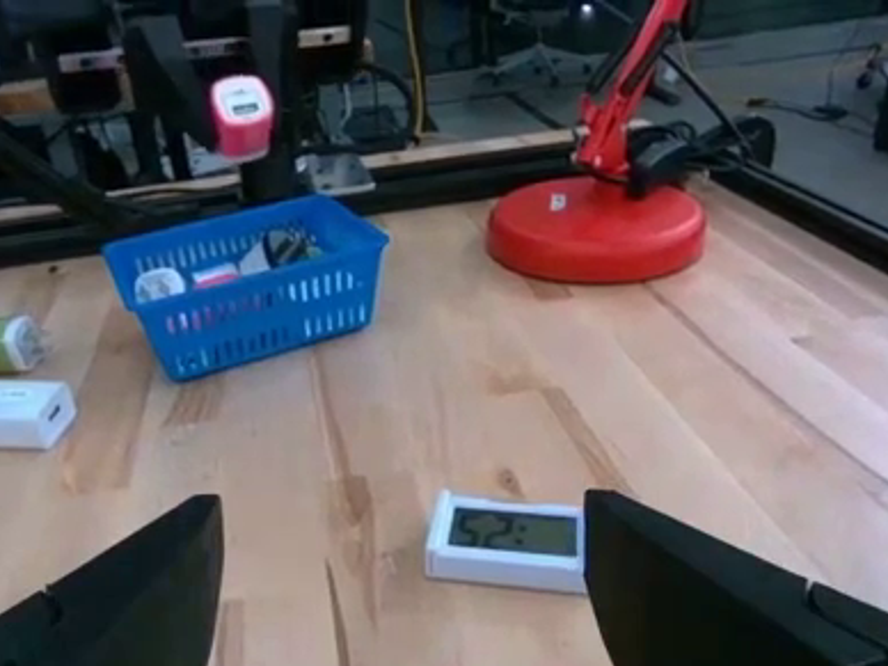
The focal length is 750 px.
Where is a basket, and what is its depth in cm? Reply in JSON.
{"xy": [218, 328], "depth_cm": 41.2}
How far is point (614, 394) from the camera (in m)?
0.375
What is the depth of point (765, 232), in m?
0.520
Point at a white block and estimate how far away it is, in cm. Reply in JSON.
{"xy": [19, 413], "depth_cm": 38.0}
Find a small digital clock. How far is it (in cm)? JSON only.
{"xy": [506, 545], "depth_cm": 27.7}
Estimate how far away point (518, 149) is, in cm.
68.8
